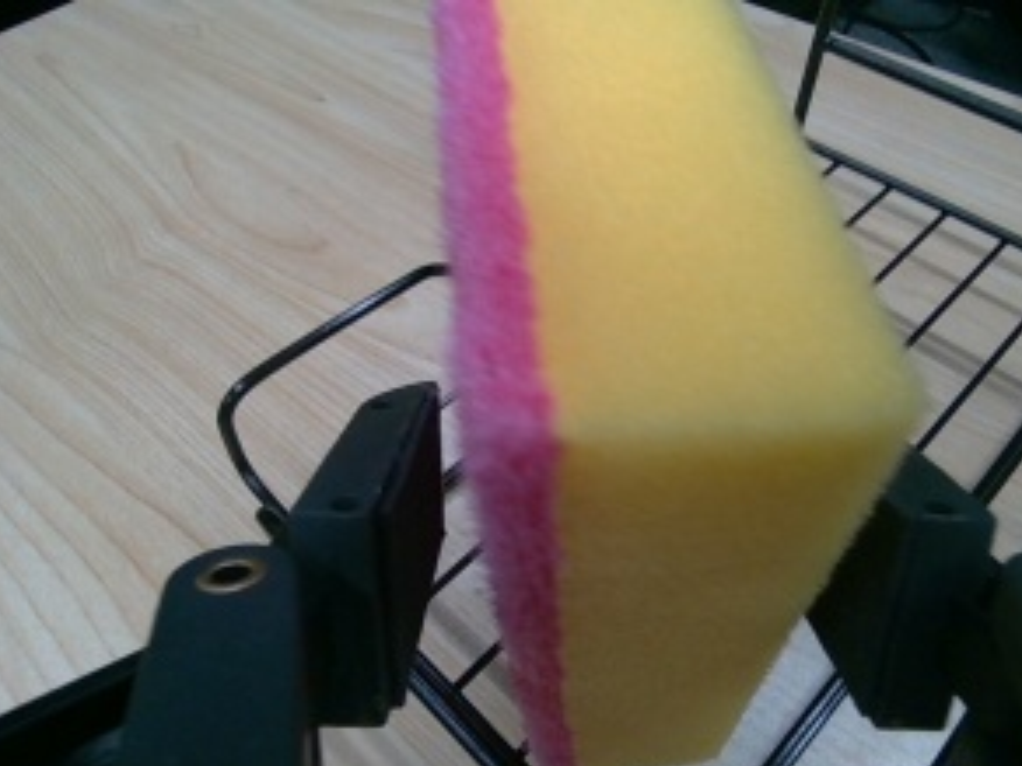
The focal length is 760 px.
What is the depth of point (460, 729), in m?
0.131
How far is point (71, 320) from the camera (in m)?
0.255
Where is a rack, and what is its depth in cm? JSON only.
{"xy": [964, 264], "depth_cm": 25.2}
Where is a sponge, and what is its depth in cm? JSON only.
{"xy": [691, 396], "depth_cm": 3.9}
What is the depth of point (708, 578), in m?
0.064
